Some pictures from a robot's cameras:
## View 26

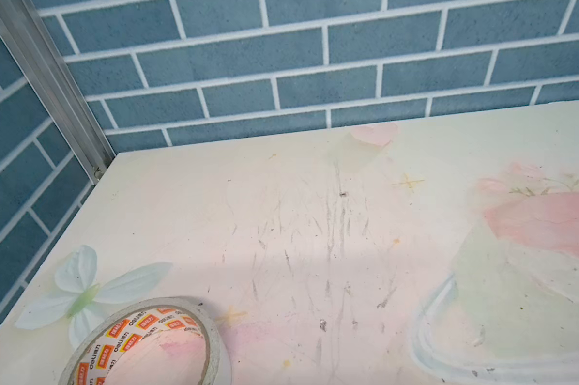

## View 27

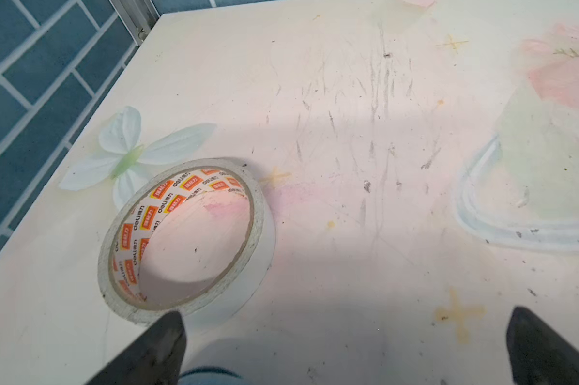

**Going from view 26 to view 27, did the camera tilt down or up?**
Down.

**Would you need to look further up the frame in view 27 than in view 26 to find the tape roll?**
Yes.

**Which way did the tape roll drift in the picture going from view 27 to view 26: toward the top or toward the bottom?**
Toward the bottom.

